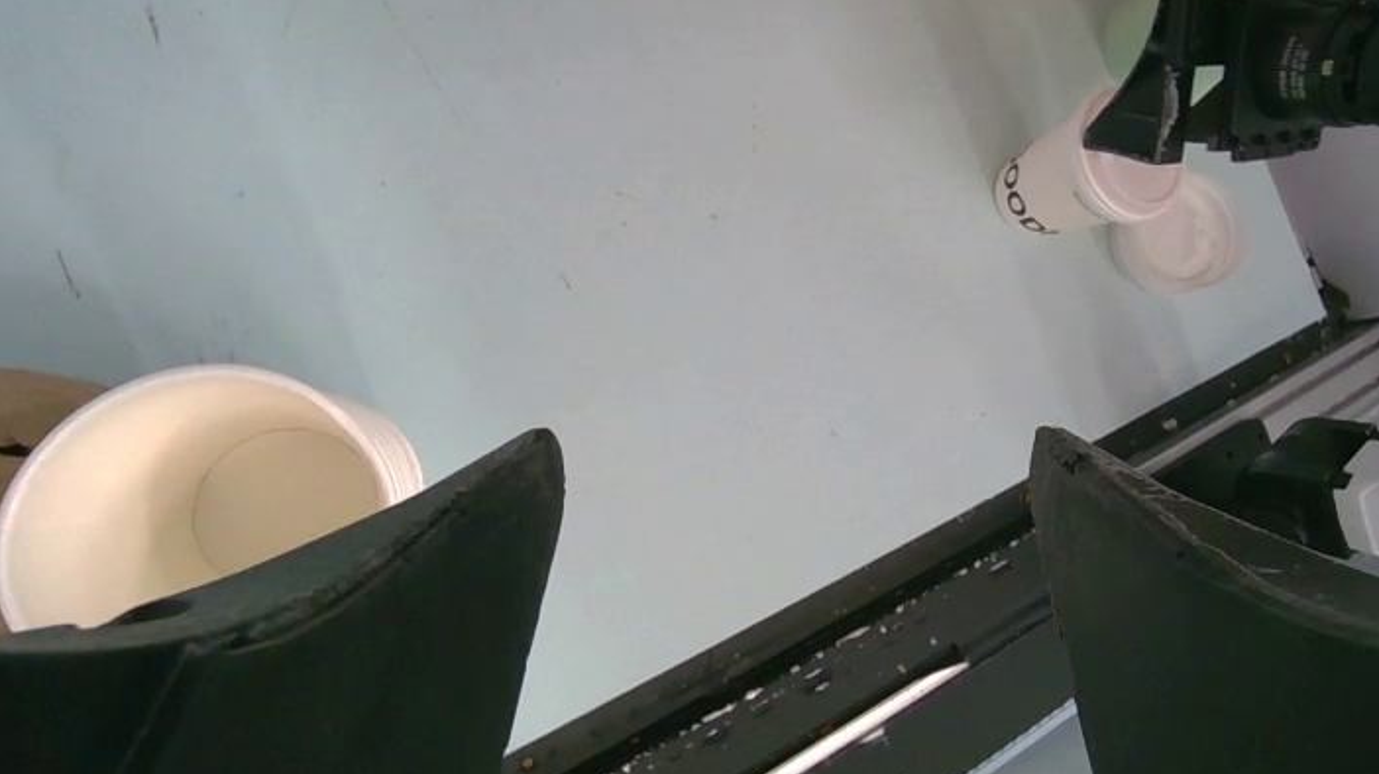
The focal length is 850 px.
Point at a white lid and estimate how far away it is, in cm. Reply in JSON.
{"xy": [1177, 252], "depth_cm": 66.1}
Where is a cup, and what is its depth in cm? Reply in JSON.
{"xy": [213, 464], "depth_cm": 29.6}
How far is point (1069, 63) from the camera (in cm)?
69.2
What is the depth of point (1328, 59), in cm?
39.0
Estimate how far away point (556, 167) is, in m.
0.52
